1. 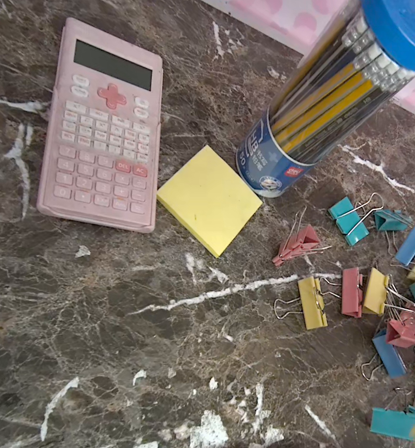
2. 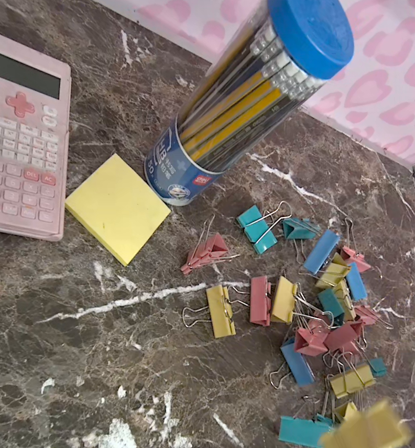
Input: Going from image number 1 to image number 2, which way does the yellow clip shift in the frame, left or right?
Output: Left
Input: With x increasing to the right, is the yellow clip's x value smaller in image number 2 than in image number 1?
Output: Yes
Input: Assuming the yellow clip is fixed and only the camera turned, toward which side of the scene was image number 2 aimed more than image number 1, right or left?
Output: Right
